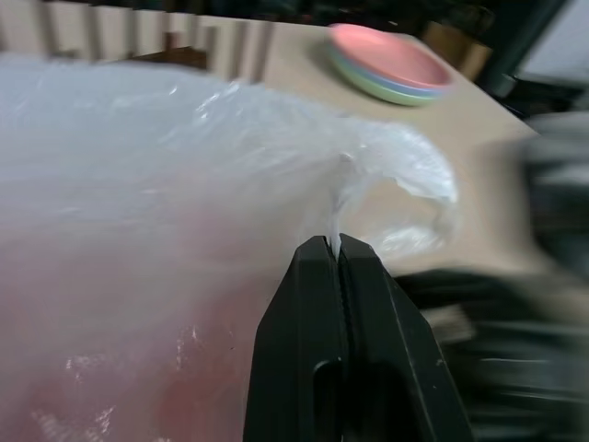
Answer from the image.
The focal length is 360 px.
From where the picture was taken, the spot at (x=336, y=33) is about 0.518 metres away.
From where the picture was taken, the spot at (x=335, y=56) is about 0.490 metres away.
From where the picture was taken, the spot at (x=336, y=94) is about 0.473 metres away.
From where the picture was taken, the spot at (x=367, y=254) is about 0.079 metres away.
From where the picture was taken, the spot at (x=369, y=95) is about 0.496 metres away.
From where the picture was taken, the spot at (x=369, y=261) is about 0.076 metres away.
